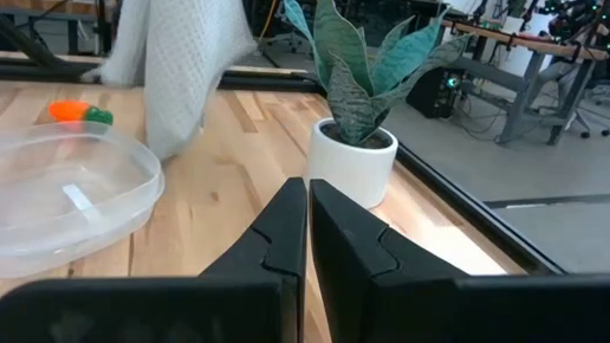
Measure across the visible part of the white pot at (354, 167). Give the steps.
Actual size ~ 9.6 cm
Edges: (308, 151), (391, 172)
Apparent size = sqrt((391 - 308)**2 + (172 - 151)**2) = 86 px
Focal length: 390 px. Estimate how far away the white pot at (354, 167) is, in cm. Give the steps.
Distance from the camera = focal length * actual size / apparent size = 390 * 9.6 / 86 = 43.5 cm
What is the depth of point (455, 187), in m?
0.48
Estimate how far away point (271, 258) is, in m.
0.06
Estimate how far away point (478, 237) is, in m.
0.41
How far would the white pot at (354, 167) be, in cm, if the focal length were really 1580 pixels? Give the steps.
Distance from the camera = focal length * actual size / apparent size = 1580 * 9.6 / 86 = 176.4 cm
